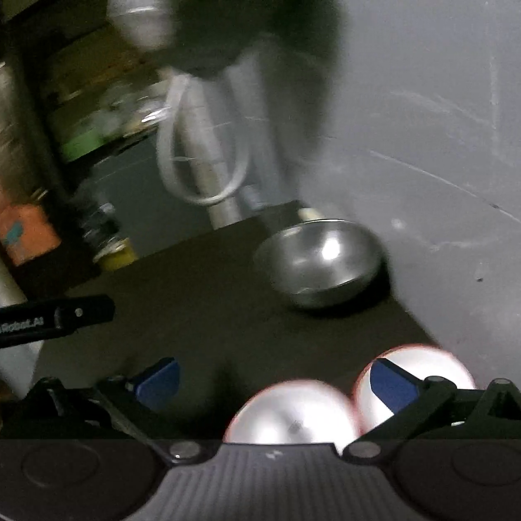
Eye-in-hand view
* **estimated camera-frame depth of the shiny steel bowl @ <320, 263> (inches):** 12.6
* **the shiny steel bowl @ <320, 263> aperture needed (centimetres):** 11.2
